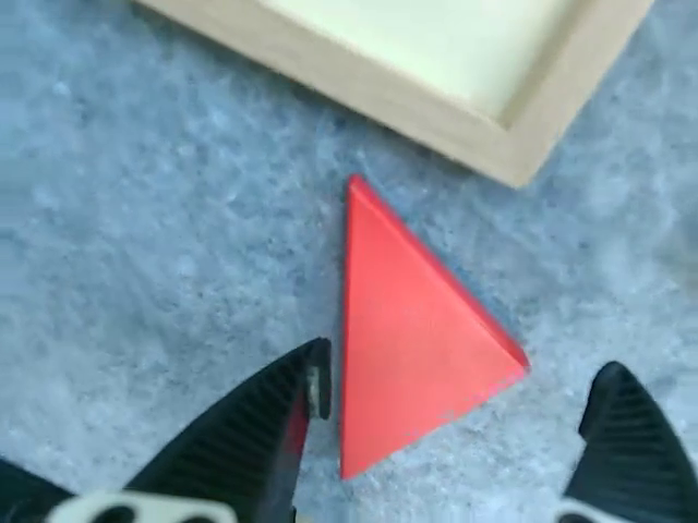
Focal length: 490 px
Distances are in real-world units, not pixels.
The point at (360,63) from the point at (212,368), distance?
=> The distance is about 0.093 m.
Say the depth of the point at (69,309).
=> That's 0.133 m.
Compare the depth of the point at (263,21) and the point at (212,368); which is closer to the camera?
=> The point at (263,21) is in front.
